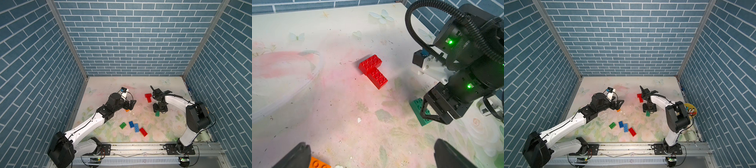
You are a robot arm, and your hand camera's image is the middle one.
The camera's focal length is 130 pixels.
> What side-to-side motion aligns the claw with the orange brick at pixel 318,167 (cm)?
9.1 cm left.
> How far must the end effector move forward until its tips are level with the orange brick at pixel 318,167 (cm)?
Approx. 6.7 cm.
